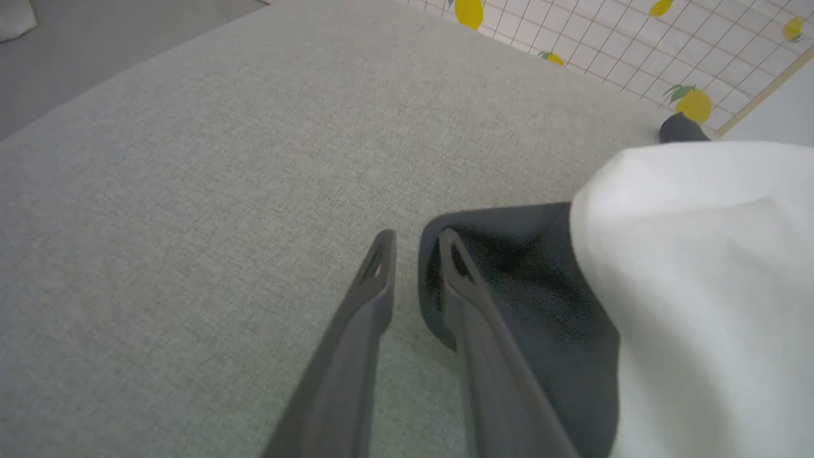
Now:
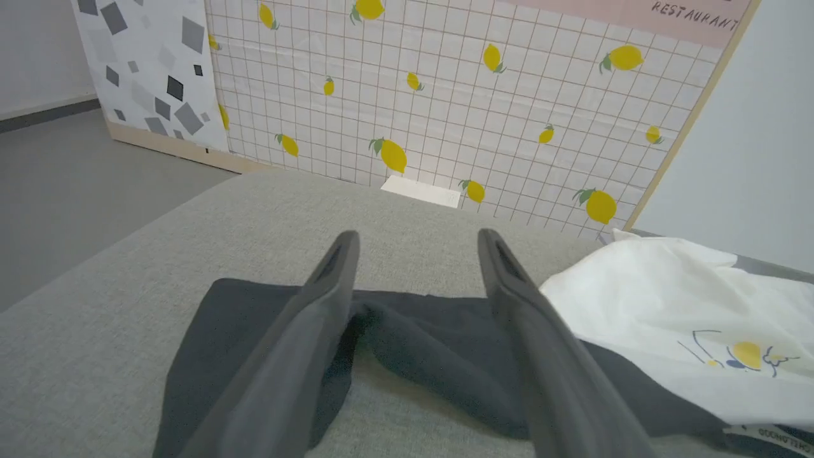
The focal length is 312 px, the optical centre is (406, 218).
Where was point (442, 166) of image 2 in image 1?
[522, 31]
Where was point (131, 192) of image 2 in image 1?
[188, 23]
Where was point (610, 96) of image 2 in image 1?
out of view
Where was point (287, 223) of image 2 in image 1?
[370, 39]
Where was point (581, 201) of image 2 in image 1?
[673, 98]
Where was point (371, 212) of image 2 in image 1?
[458, 44]
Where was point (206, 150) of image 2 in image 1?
out of view
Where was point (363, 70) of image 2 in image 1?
out of view
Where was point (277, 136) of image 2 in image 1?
out of view
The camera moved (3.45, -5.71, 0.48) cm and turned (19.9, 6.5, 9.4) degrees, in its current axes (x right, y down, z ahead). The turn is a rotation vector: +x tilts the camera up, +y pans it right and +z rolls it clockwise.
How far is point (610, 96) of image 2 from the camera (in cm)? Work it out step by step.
Match in image 1: out of view, so can't triangulate
Depth ≈ 71.4 cm
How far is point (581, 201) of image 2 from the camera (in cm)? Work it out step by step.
Match in image 1: (673, 98)
Lens distortion: too large to triangulate
Depth ≈ 85.3 cm
